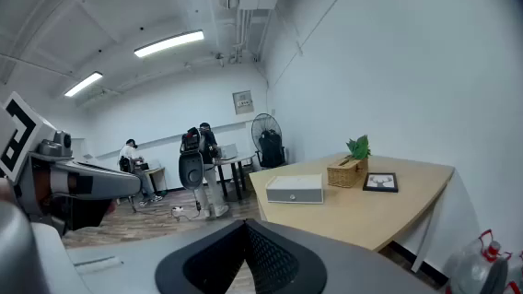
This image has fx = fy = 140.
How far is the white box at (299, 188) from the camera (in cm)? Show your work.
Physical size ≈ 23.7 cm
Opposite edges: (266, 188), (322, 188)
Size in the image = 322 − 266 = 56 px
Depth = focal length × physical size / size in the image = 140 × 23.7 / 56 = 59.2 cm
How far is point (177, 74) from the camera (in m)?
3.119
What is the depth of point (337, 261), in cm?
4.8
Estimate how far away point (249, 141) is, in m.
3.460
